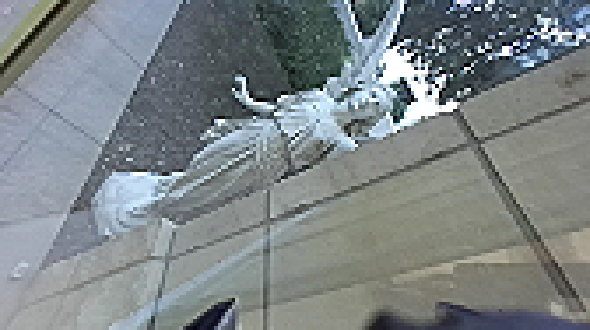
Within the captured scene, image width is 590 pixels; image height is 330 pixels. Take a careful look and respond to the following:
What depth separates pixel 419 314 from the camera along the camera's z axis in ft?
1.20

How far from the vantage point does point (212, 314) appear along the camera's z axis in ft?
0.38

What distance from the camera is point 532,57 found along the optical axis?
1.705 ft

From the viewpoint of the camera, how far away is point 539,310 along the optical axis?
0.30m

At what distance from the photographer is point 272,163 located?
1.23 meters

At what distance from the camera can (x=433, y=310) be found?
362mm

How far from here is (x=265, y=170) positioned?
4.064 feet
